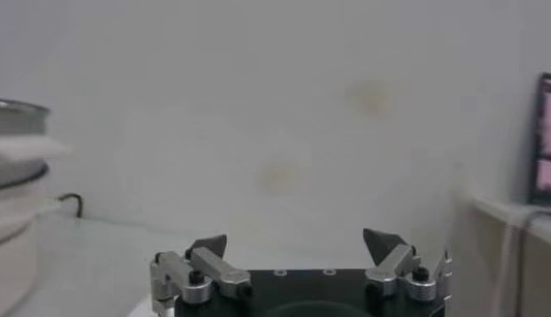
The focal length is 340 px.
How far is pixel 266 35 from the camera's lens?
0.63 metres

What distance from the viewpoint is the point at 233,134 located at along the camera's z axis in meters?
0.65

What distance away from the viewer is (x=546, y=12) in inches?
25.60

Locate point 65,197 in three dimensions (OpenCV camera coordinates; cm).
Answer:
(-40.3, 7.5, 65.3)

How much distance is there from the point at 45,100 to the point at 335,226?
2.019 ft

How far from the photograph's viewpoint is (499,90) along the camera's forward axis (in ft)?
2.16

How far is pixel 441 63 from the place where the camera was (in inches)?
25.57

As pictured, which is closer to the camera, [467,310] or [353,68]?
[353,68]

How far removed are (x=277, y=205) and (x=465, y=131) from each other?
0.40 meters

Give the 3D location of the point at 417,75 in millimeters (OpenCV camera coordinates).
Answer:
(274, -159, 650)

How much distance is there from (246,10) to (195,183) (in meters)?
0.34

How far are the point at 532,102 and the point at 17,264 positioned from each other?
878 millimetres

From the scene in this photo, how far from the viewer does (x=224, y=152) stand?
0.65 meters

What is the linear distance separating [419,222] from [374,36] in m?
0.38

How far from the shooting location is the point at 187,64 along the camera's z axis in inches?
25.08

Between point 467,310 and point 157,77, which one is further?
point 467,310

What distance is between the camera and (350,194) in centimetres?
66.7

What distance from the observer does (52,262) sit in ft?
1.61

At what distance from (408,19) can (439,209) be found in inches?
14.83

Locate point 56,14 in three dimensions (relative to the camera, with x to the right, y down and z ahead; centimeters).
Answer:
(-41.9, -27.4, 65.2)

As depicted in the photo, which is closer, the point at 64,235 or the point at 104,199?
the point at 64,235
